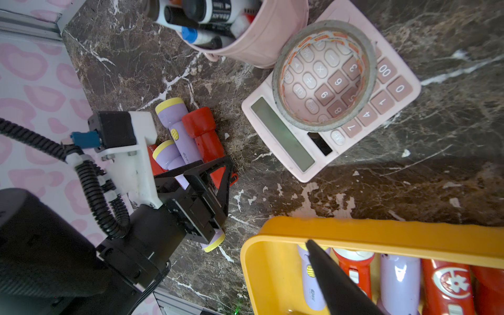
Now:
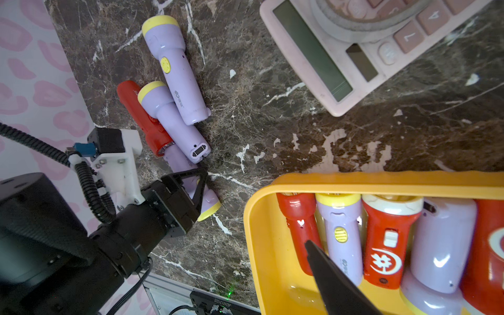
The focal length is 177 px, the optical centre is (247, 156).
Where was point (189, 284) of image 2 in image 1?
[199, 304]
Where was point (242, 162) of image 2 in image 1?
[238, 203]
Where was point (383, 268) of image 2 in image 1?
hidden
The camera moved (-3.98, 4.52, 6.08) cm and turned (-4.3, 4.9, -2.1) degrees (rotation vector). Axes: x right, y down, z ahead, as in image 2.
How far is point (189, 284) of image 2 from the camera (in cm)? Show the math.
Same point in image 1: (199, 304)
Lens distortion: small, but non-square pixels can throw off triangulation
Depth by eye ≈ 42.5 cm
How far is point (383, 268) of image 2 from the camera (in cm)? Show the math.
Same point in image 1: hidden, so can't triangulate
Depth by eye ≈ 19.2 cm
